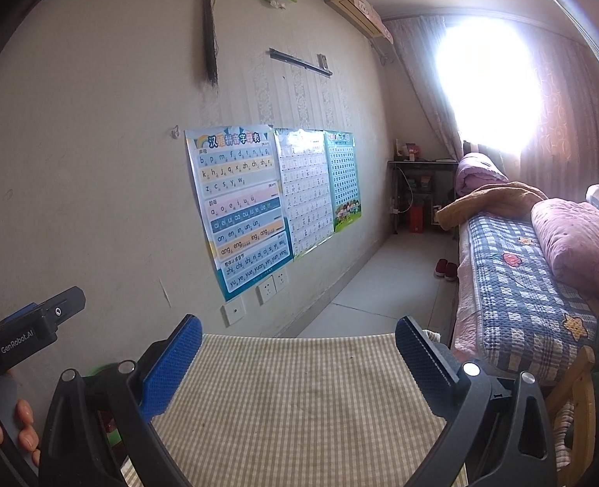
**Question:** Depth check: which is nearer the camera, the spot at pixel (435, 210) or the spot at pixel (245, 217)?
**Answer:** spot at pixel (245, 217)

**Question:** Depth check: which is nearer the camera, the spot at pixel (388, 187) or the spot at pixel (488, 241)?
**Answer:** spot at pixel (488, 241)

**Question:** Depth check: which is nearer the camera, the spot at pixel (365, 246) or the spot at pixel (453, 214)?
**Answer:** spot at pixel (453, 214)

